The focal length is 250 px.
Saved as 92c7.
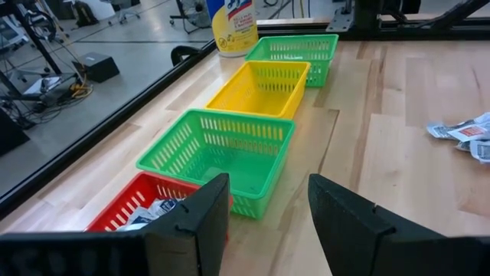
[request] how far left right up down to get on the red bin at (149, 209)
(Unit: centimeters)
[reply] 10.0 left, then 8.1 down
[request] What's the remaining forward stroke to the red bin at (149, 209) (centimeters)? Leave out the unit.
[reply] 9.4
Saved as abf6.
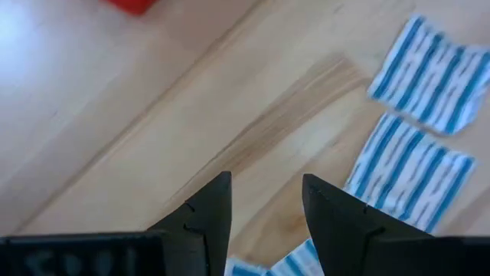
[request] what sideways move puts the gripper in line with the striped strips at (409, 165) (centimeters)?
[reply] 9.2 right
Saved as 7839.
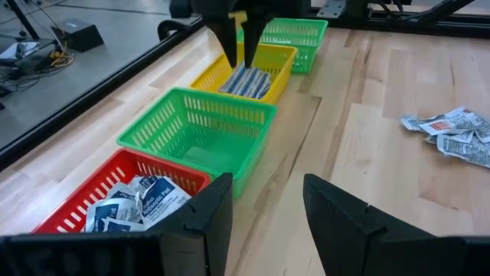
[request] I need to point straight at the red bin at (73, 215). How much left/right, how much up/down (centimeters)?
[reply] 16.9 left, then 8.4 down
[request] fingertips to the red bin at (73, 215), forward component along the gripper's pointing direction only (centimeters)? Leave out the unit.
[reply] 8.9
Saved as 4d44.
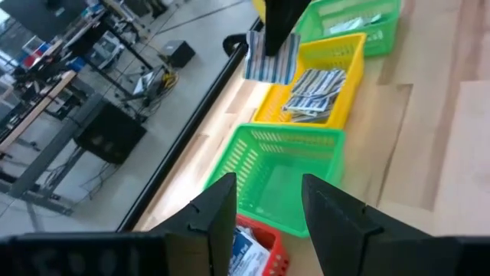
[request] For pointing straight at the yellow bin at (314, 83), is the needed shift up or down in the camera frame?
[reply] up
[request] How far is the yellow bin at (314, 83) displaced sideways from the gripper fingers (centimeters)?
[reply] 8.6 right
